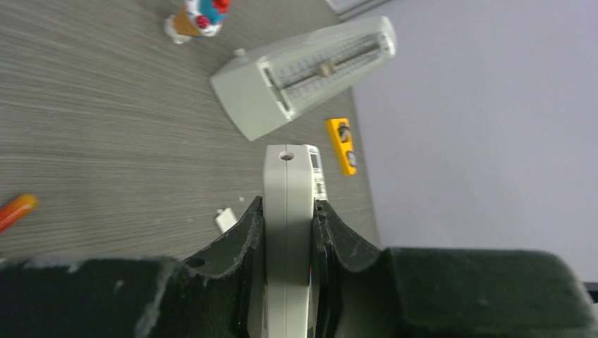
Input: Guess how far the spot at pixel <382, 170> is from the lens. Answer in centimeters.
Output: Approximately 83.2 centimeters
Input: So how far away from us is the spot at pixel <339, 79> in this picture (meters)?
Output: Approximately 0.333 meters
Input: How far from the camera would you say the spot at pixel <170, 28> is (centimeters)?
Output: Approximately 31.2 centimeters
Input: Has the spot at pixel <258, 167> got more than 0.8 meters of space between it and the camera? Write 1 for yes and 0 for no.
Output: 0
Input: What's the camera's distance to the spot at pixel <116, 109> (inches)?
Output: Approximately 9.9 inches
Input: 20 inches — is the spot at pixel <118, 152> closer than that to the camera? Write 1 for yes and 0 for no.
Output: 1
